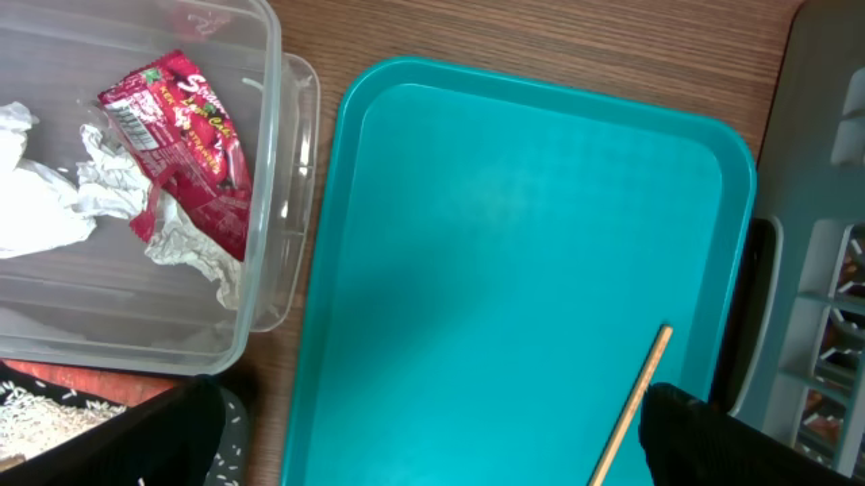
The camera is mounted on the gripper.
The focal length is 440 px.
required lateral move for the white tissue at (43, 223): left
fingertips → the red wrapper at (164, 107) (centimetres): 27
TCP advance needed to reach the white tissue at (43, 223) (centimetres): 18
